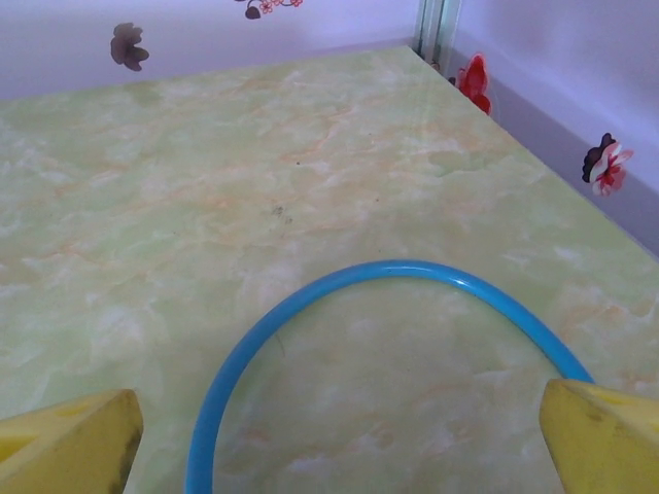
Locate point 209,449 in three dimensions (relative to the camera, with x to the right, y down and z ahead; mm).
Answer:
(-43, 71, 141)

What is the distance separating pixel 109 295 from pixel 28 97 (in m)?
0.269

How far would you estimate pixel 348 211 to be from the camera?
246 millimetres

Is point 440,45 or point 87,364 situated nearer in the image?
point 87,364

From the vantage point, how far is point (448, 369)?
6.85 inches

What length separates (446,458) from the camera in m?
0.150

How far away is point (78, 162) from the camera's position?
0.284 meters

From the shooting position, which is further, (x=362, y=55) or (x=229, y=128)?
(x=362, y=55)

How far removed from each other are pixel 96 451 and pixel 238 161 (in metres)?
0.230

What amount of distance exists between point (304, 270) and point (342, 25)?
0.324m

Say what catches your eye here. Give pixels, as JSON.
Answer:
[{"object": "blue ring", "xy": [360, 279]}]

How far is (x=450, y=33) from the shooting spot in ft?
1.429

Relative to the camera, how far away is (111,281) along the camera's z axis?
0.209 m

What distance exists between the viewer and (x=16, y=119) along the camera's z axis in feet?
1.066

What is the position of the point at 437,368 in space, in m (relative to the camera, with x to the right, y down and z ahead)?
(0.046, 0.053, 0.175)

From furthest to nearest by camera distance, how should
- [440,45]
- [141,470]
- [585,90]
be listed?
[440,45] > [585,90] > [141,470]

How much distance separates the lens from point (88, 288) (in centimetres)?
20.6

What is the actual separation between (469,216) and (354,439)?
148mm
